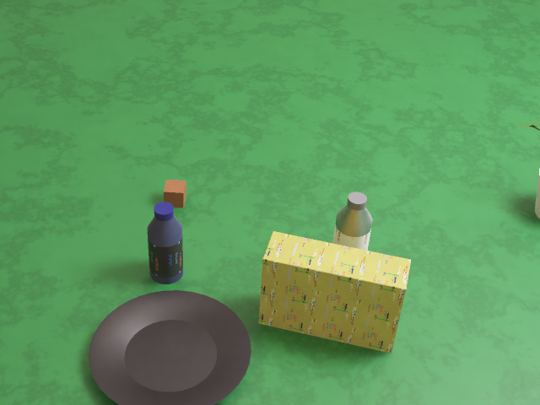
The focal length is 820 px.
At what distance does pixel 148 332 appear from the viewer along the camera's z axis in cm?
122.4

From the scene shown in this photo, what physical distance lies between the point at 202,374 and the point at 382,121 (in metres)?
0.746

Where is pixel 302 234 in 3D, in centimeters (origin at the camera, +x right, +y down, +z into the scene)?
(5.6, 5.5, 141.6)

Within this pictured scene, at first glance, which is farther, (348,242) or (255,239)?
(255,239)

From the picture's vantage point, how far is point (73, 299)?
127.4 centimetres

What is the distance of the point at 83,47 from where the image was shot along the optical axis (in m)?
1.865

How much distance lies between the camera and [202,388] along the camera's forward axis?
114.6 centimetres

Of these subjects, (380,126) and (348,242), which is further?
(380,126)

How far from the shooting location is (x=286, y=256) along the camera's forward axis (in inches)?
46.09

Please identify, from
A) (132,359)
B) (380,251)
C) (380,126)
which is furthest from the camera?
(380,126)

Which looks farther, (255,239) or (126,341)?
(255,239)

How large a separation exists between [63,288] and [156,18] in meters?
0.909

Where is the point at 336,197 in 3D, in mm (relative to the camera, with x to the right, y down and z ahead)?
(122, -10, 1499)

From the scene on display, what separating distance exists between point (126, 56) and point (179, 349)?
866 millimetres

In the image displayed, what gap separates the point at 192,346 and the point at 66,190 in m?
0.436

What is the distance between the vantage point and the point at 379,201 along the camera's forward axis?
58.90 inches

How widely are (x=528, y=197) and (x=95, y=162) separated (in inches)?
32.09

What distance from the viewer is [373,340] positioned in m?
1.214

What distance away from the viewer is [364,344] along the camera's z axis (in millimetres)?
1224

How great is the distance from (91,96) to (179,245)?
577 millimetres

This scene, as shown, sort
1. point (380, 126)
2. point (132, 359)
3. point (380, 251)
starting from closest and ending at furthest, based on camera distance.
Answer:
1. point (132, 359)
2. point (380, 251)
3. point (380, 126)

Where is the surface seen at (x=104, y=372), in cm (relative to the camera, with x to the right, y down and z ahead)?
(-23.4, 24.0, 115.2)

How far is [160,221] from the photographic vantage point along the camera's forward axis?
48.83 inches
